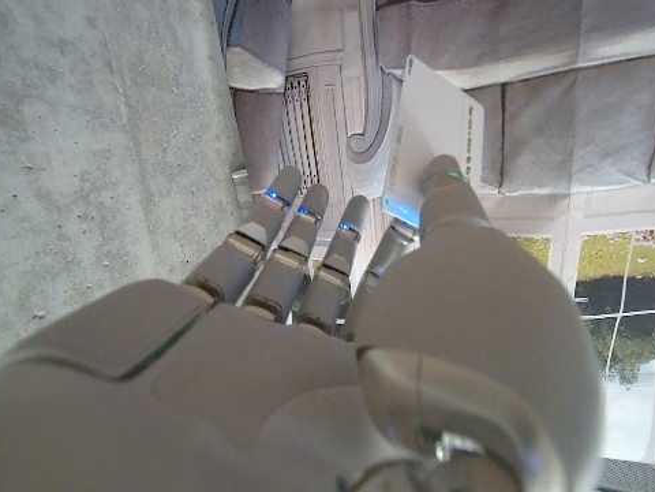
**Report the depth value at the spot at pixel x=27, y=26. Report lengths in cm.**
33 centimeters

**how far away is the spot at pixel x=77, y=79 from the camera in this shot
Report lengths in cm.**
37 centimeters

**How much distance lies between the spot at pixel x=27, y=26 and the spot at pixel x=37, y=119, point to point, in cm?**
8 centimeters

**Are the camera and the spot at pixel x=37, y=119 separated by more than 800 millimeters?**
no

